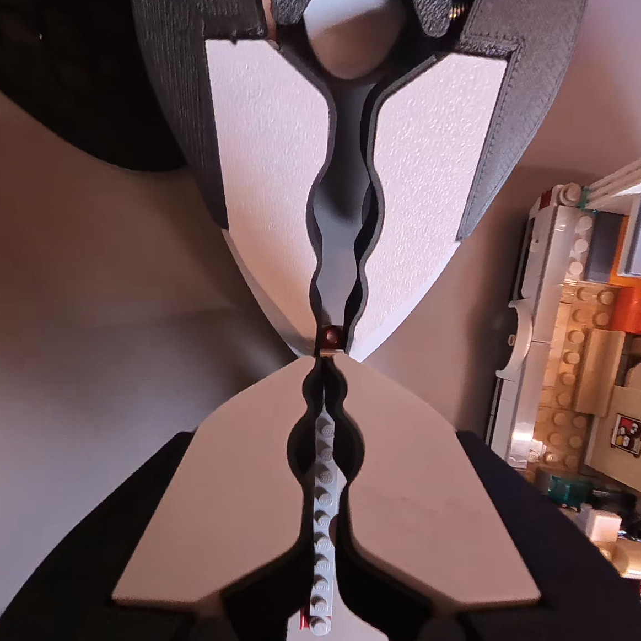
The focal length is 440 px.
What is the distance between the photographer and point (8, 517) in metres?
0.18

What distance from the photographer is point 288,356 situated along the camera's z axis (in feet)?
0.61

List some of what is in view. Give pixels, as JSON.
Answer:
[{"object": "long thin light-grey studded plate", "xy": [323, 520]}]

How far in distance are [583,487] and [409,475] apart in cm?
11.1

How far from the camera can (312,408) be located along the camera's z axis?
0.11m

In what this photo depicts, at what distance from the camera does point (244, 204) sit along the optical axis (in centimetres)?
12.1

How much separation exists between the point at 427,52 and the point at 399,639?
121 mm

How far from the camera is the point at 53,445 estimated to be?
18.5cm

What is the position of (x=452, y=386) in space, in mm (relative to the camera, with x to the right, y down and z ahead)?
(57, 30, 188)

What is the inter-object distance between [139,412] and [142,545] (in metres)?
0.13

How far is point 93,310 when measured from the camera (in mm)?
187

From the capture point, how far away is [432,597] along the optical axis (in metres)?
0.06

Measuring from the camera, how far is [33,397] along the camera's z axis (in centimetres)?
18.5

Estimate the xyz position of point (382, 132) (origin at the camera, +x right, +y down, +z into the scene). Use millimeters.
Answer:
(15, -43, 113)
